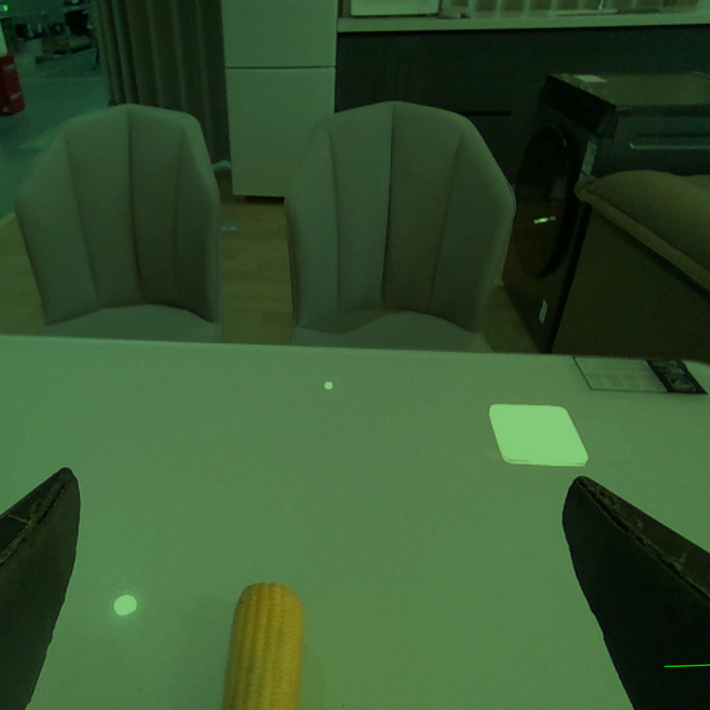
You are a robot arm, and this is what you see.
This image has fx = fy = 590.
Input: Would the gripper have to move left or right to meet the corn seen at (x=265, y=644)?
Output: left
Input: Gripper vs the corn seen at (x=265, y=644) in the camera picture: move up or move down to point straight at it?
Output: down
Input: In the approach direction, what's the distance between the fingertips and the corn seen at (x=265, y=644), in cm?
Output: 16.1
